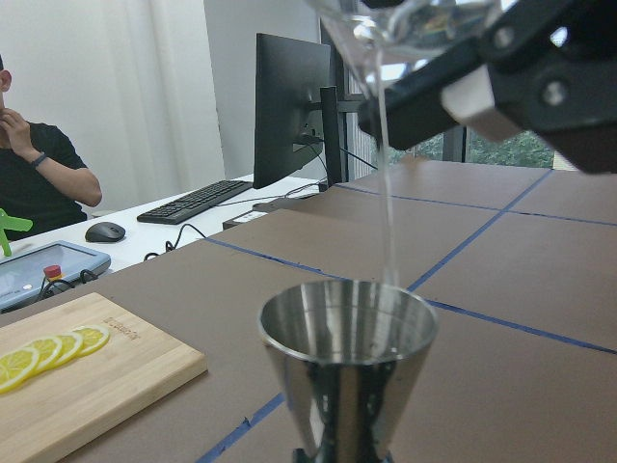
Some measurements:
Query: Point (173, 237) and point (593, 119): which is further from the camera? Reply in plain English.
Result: In terms of distance to the camera, between point (173, 237) and point (593, 119) the larger belongs to point (173, 237).
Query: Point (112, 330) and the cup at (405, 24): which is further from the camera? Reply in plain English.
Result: In terms of distance to the camera, between point (112, 330) and the cup at (405, 24) the larger belongs to point (112, 330).
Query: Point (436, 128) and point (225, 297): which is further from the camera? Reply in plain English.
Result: In terms of distance to the camera, between point (436, 128) and point (225, 297) the larger belongs to point (225, 297).
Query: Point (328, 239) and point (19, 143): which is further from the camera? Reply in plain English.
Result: In terms of distance to the camera, between point (328, 239) and point (19, 143) the larger belongs to point (19, 143).
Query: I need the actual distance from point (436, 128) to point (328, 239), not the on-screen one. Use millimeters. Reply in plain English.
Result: The distance of point (436, 128) from point (328, 239) is about 601 mm.
